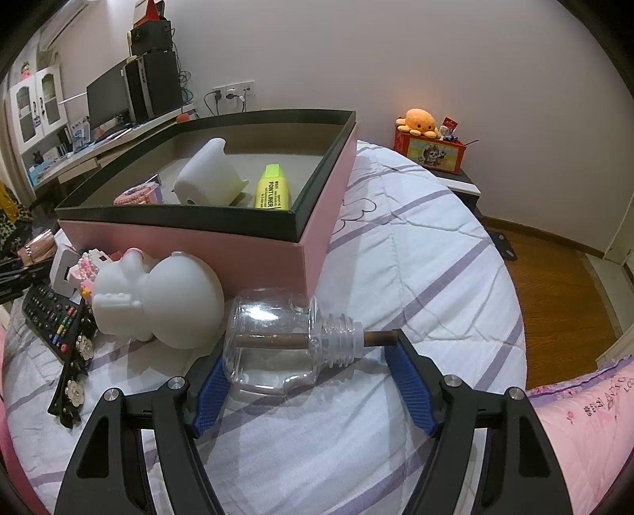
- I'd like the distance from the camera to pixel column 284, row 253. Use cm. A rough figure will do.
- 10 cm
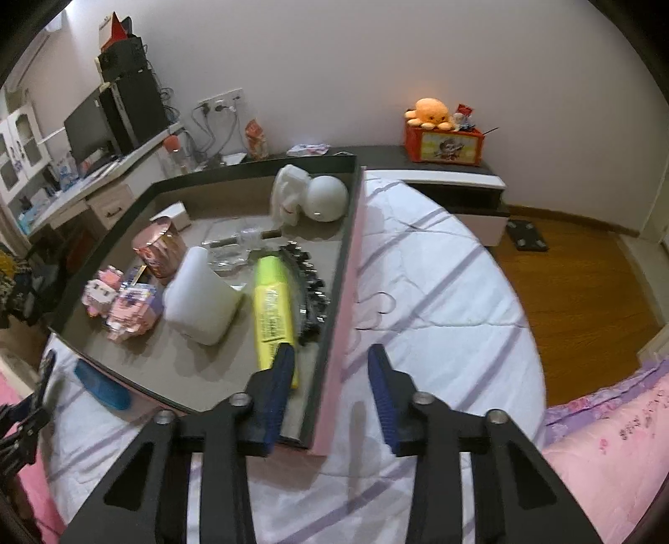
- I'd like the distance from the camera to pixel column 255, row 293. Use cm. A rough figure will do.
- 18 cm
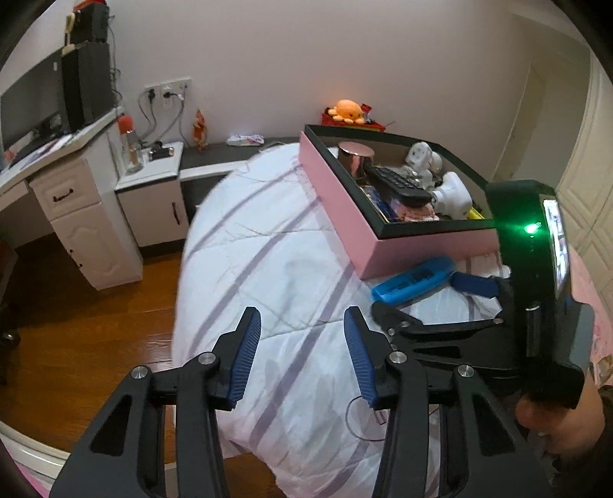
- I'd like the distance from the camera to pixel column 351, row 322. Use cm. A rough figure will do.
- 11 cm
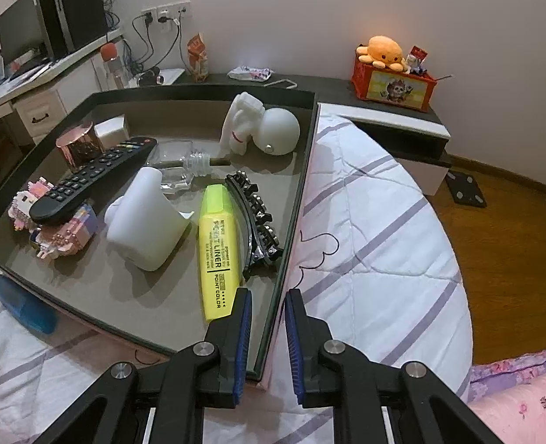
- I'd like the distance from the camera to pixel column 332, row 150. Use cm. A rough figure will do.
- 26 cm
